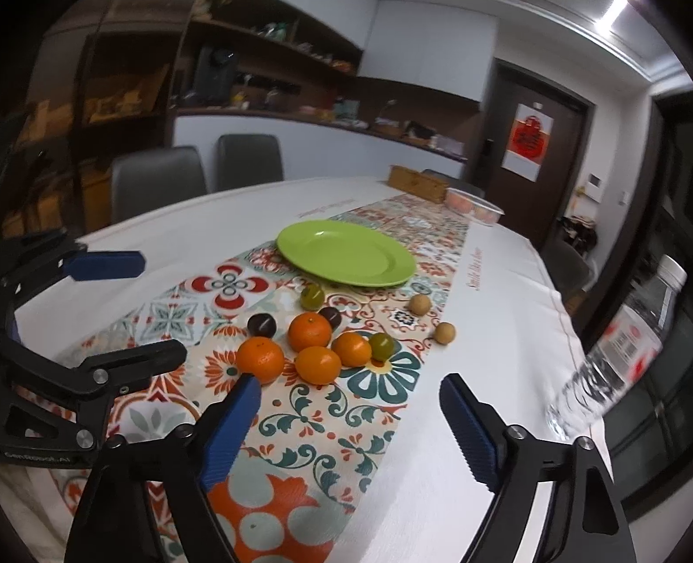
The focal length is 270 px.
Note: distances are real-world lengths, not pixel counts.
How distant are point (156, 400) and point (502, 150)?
2650 mm

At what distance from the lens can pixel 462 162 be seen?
1.808m

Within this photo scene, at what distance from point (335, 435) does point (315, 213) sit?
1.673ft

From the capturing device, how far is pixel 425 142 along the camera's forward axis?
6.409 feet

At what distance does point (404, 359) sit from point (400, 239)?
0.349 metres

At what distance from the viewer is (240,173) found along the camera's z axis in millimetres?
1092

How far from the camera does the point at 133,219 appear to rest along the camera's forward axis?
16.36 inches

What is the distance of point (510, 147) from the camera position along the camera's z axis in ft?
6.130

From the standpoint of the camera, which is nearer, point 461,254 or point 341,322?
point 341,322

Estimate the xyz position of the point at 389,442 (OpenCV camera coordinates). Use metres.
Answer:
(0.033, 0.125, 0.183)

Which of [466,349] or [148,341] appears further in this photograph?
[466,349]

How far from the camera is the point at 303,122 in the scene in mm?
1428

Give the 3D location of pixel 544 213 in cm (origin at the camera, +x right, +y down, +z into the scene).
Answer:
(177.6, -64.4, 191.5)

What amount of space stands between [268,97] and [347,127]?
2.216ft

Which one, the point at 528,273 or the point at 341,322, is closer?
the point at 341,322

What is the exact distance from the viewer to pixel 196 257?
35.0 centimetres

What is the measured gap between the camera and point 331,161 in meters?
1.869
